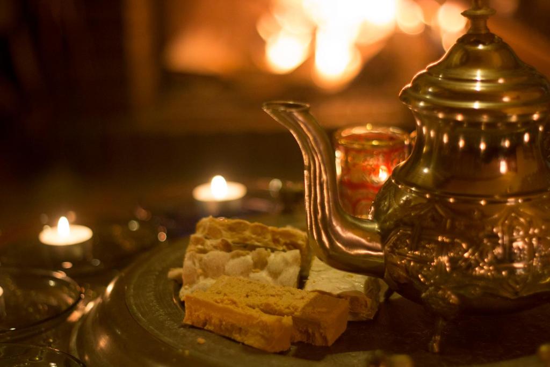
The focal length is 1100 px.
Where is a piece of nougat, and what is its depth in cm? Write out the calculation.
Location: (291, 303)
Edge pixels: (215, 282), (345, 326)
Apparent size = sqrt((345 - 215)^2 + (326 - 282)^2) = 137 px
True size ≈ 7.6 cm
Depth = focal length * true size / apparent size = 1100 * 7.6 / 137 = 61.0 cm
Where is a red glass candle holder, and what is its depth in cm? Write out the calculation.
Location: (366, 162)
Edge pixels: (345, 209), (383, 127)
Apparent size = sqrt((383 - 345)^2 + (209 - 127)^2) = 90 px
True size ≈ 6.3 cm
Depth = focal length * true size / apparent size = 1100 * 6.3 / 90 = 77.0 cm
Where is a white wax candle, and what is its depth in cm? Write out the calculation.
Location: (65, 234)
Edge pixels: (38, 236), (93, 232)
Apparent size = sqrt((93 - 38)^2 + (236 - 232)^2) = 55 px
True size ≈ 4.1 cm
Depth = focal length * true size / apparent size = 1100 * 4.1 / 55 = 82.0 cm
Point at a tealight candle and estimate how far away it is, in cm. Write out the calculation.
Location: (66, 242)
Edge pixels: (38, 238), (91, 244)
Apparent size = sqrt((91 - 38)^2 + (244 - 238)^2) = 53 px
True size ≈ 3.8 cm
Depth = focal length * true size / apparent size = 1100 * 3.8 / 53 = 78.9 cm
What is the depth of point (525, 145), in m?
0.595
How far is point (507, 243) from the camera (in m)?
0.582
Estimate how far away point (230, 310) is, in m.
0.602
